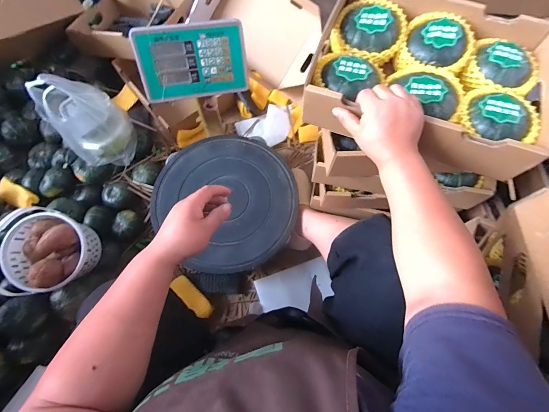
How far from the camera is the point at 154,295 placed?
0.353 meters

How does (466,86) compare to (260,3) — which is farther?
(260,3)

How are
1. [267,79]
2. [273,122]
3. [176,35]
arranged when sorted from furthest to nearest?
1. [267,79]
2. [273,122]
3. [176,35]

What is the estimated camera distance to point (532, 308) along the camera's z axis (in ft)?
1.120

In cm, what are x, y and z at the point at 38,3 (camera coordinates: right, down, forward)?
(-71.4, -61.4, 88.0)

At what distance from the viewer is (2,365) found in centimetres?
63.7

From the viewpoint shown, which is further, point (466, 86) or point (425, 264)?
point (466, 86)

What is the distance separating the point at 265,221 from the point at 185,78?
0.394m

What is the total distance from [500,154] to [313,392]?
40.4cm

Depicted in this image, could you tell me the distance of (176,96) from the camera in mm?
697

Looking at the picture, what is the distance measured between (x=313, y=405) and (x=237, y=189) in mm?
621

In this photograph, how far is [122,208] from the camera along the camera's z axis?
85.5cm

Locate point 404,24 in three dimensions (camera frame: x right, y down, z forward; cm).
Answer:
(22.4, -31.2, 49.9)

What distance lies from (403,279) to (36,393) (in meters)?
0.415

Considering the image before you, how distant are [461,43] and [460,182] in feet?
0.840

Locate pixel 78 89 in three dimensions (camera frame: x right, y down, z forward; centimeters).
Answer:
(-50.8, -30.1, 75.2)

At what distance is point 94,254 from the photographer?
743 millimetres

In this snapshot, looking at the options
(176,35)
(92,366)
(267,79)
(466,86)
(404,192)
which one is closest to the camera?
(92,366)

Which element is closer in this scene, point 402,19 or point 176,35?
point 402,19

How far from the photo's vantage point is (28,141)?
919 millimetres

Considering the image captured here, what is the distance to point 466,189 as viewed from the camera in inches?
21.82

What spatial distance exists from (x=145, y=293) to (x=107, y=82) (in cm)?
101.4

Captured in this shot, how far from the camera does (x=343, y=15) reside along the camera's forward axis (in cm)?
52.1
